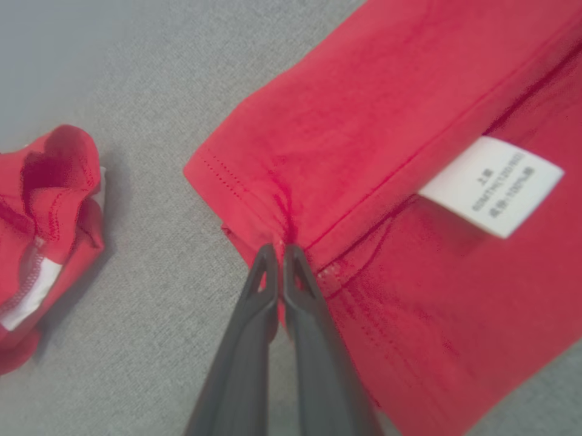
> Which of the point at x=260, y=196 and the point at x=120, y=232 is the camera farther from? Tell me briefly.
It's the point at x=120, y=232.
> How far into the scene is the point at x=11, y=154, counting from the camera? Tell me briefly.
The camera is 152 mm from the point at x=11, y=154.
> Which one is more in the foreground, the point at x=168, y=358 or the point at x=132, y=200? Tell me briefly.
The point at x=168, y=358 is in front.
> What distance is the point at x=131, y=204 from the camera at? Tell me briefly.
173 mm or so.
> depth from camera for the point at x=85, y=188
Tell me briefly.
It's about 167 mm away.
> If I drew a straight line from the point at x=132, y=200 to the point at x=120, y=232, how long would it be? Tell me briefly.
My estimate is 20 mm.
